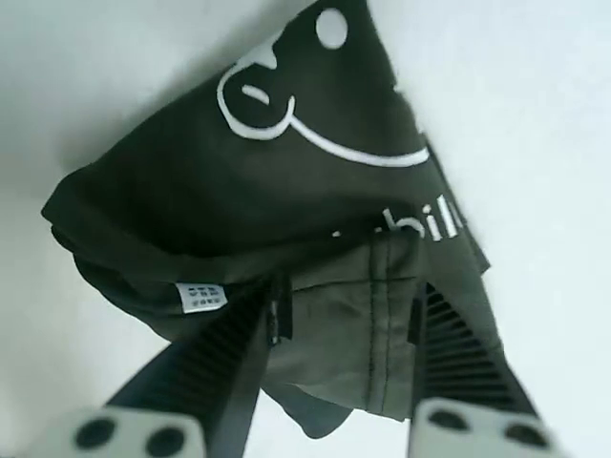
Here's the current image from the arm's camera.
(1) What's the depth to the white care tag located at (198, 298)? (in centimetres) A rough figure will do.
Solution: Looks like 17 cm.
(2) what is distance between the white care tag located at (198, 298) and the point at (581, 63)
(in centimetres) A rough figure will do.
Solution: Roughly 17 cm.
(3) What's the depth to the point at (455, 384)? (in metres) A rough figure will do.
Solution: The point at (455, 384) sits about 0.09 m away.
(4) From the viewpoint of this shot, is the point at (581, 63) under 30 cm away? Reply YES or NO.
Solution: YES.
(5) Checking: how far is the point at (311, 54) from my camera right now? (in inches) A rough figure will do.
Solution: About 6 in.
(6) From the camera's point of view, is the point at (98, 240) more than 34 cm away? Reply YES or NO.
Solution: NO.
